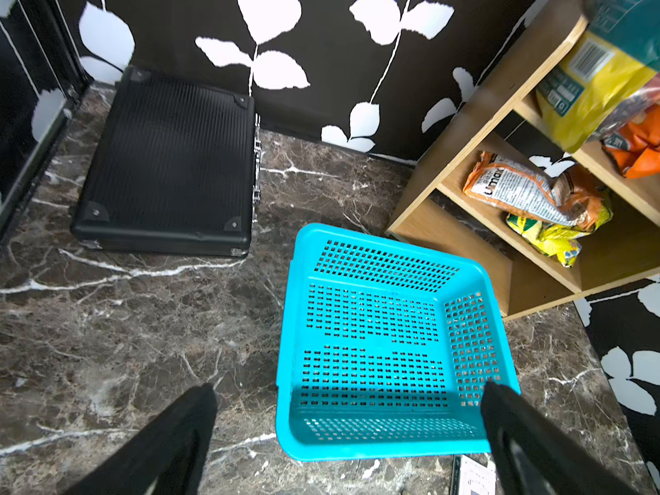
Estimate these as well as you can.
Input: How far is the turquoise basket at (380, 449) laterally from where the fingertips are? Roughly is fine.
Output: right 0.03 m
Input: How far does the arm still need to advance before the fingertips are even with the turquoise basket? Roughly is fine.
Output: around 0.11 m
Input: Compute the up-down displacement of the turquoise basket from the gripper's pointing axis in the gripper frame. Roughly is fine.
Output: down 0.23 m
